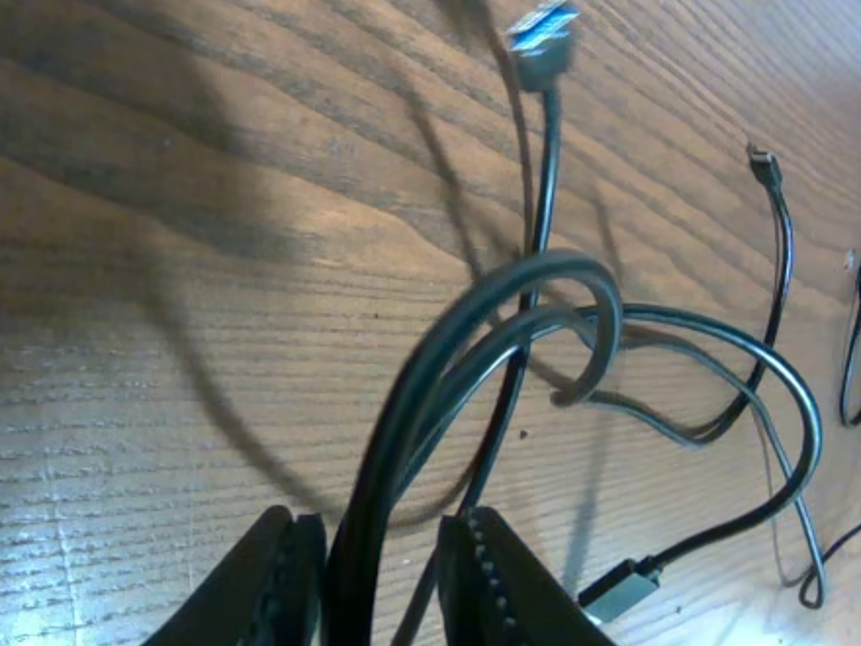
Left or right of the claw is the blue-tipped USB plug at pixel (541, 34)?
Right
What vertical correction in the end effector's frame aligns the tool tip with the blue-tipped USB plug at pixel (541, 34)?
Up by 2.6 inches
